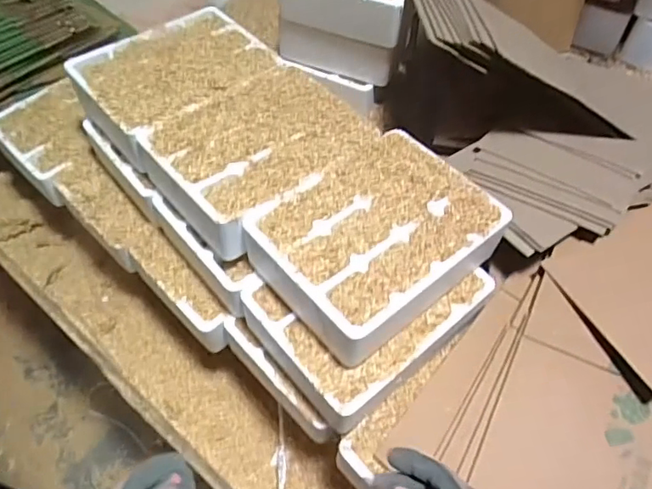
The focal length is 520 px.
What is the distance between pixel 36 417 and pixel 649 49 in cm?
157.5

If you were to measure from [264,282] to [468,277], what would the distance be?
23.6 cm

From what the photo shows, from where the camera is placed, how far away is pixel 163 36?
0.726m

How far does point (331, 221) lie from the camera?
555 millimetres

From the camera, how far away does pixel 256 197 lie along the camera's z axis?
0.559 meters

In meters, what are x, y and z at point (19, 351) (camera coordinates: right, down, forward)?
(-0.857, 0.300, 1.445)

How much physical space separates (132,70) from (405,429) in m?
0.562

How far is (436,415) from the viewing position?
568 mm

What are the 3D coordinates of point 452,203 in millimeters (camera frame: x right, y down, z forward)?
(140, -46, 575)

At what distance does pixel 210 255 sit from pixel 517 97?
17.30 inches

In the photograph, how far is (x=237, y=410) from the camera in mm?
773

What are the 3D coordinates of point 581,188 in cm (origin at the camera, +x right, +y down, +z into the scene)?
(32.0, -6.9, 64.6)

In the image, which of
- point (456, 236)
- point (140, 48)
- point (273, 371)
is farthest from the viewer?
point (140, 48)

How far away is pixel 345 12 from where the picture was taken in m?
0.704

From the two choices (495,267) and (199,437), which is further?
(199,437)

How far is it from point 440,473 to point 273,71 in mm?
527

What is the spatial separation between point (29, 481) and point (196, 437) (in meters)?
0.782

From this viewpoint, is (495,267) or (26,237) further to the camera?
(26,237)

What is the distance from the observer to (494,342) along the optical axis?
59.3 cm

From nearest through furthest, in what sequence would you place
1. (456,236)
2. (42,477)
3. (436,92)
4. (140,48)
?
1. (456,236)
2. (140,48)
3. (436,92)
4. (42,477)

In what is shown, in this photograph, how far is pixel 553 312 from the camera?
57.2cm

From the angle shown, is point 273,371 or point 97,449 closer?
point 273,371

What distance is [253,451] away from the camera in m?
0.758
